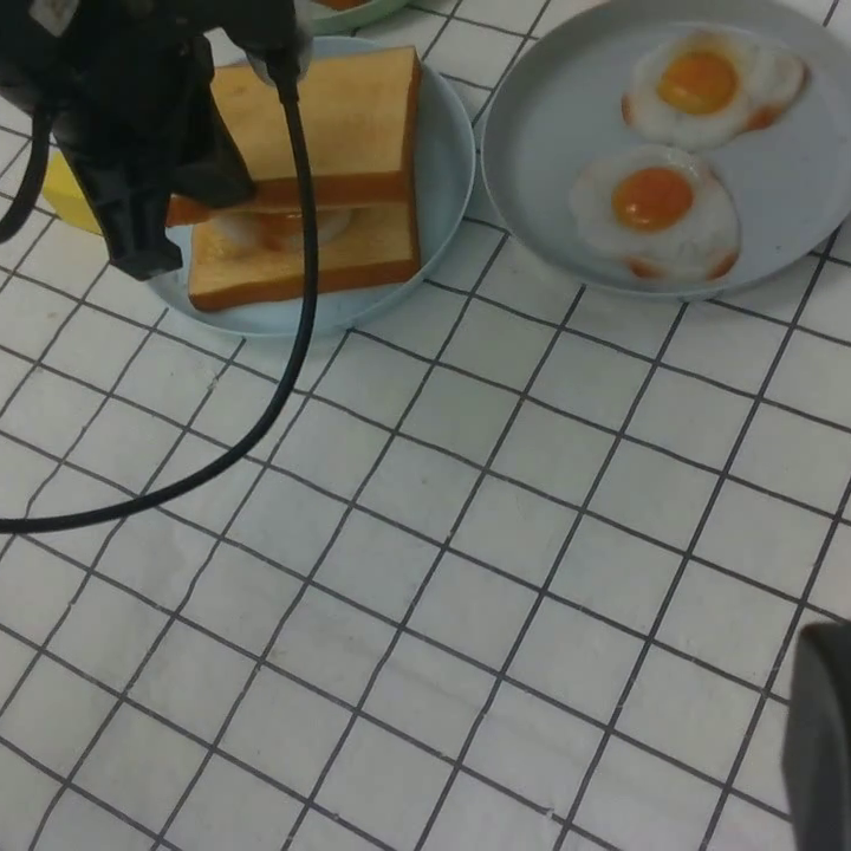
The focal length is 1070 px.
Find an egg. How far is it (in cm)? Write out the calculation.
Position in the image: (719, 80)
Edges: (625, 119), (797, 56)
Apparent size = sqrt((797 - 625)**2 + (119 - 56)**2) = 183 px
True size ~ 9.0 cm
Depth = focal length * true size / apparent size = 1070 * 9.0 / 183 = 52.6 cm
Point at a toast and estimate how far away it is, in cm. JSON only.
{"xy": [371, 255], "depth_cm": 51.9}
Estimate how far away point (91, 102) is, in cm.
39.5
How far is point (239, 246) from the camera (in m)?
0.537
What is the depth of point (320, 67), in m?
0.549
